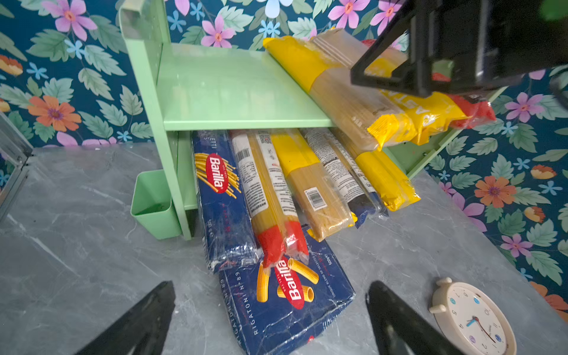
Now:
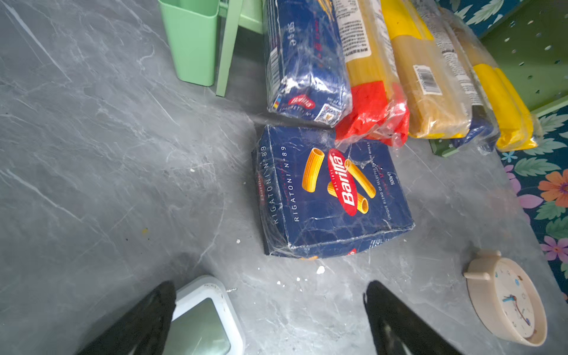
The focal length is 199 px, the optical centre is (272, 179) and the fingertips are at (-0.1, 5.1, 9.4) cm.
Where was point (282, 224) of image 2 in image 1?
[244, 343]
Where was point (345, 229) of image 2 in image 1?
[297, 324]
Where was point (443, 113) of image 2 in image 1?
[330, 219]
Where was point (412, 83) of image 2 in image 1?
[307, 204]
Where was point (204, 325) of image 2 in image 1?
out of view
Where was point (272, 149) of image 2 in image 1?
[227, 280]
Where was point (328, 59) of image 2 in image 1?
[235, 234]
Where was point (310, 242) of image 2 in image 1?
[269, 348]
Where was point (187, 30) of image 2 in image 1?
[152, 221]
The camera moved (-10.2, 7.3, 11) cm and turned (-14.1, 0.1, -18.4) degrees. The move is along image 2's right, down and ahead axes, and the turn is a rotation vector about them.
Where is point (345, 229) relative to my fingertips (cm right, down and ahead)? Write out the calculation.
Match in image 1: (297, 324)
Lens distortion: small
Without the rotation = (297, 324) rotated by (14.1, -0.1, 18.4) degrees = (260, 260)
Parallax in x = 260 - 345 = -85 px
Pixels from centre = 260 - 272 = -12 px
Depth = (focal length · move right - pixels from centre · move ahead) / parallax = (199 · (-10.2) - (-12) · 11) / (-85) = (-2029.8 - (-132)) / (-85) = -1897.8 / (-85) = 22.3 cm
Right of the camera ≈ 8.3 cm
Down from the camera ≈ 5.3 cm
From the fingertips = (right, down, depth) - fingertips = (8.3, 5.3, 22.3) - (-0.1, 5.1, 9.4) = (8.4, 0.2, 12.9) cm
Between the fingers? no
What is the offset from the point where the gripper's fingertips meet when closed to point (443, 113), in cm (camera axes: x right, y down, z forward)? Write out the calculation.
Match in image 1: (330, 219)
Lens distortion: small
Without the rotation = (330, 219) rotated by (14.1, -0.1, 18.4) degrees = (321, 186)
Parallax in x = 321 - 443 = -122 px
Pixels from centre = 321 - 272 = 49 px
Depth = (focal length · move right - pixels from centre · move ahead) / parallax = (199 · (-10.2) - 49 · 11) / (-122) = (-2029.8 - 539) / (-122) = -2568.8 / (-122) = 21.1 cm
Right of the camera ≈ 18.3 cm
Down from the camera ≈ -6.5 cm
From the fingertips = (right, down, depth) - fingertips = (18.3, -6.5, 21.1) - (-0.1, 5.1, 9.4) = (18.4, -11.6, 11.7) cm
Between the fingers? no
